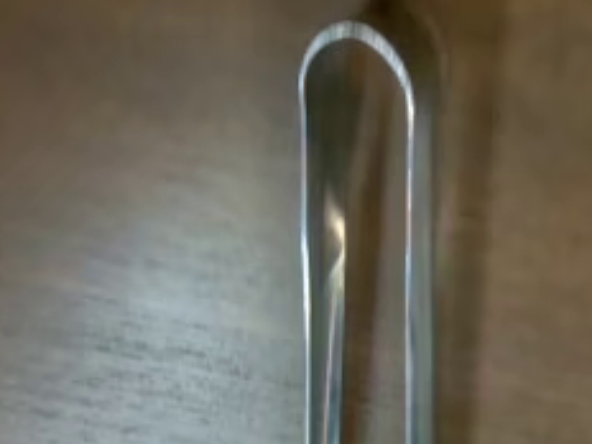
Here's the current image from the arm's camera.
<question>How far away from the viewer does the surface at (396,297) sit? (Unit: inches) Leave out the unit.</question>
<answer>7.3</answer>
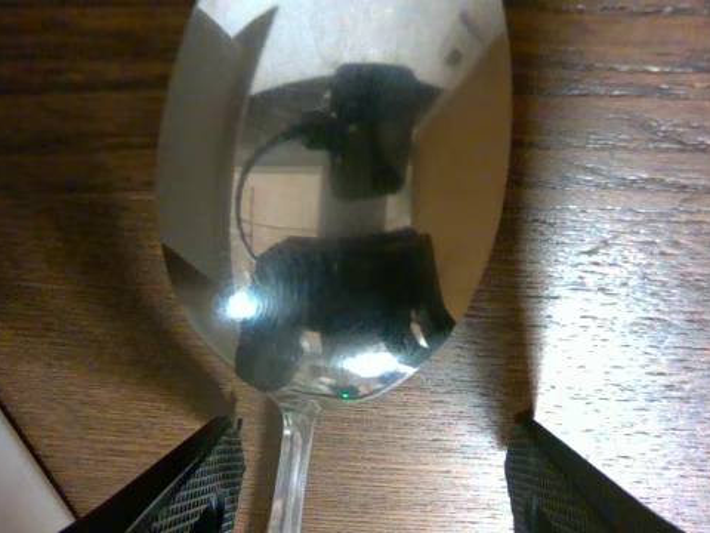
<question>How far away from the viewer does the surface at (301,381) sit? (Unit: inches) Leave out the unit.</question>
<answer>2.8</answer>
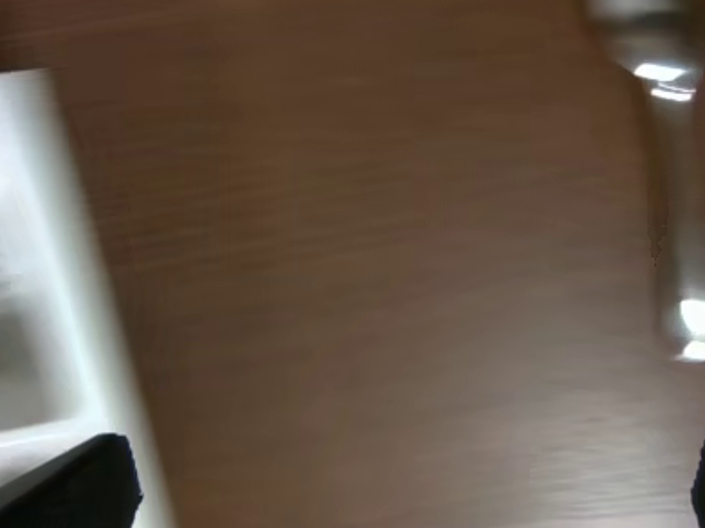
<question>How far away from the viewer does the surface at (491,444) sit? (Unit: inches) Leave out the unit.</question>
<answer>10.6</answer>
